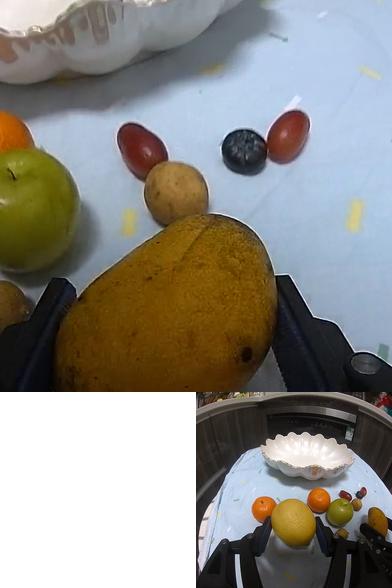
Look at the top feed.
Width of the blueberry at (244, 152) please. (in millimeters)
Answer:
21 millimeters
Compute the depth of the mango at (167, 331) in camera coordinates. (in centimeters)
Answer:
8.6 centimeters
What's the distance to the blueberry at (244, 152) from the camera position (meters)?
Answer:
0.180 meters
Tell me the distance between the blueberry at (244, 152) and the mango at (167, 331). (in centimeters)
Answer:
11.0 centimeters
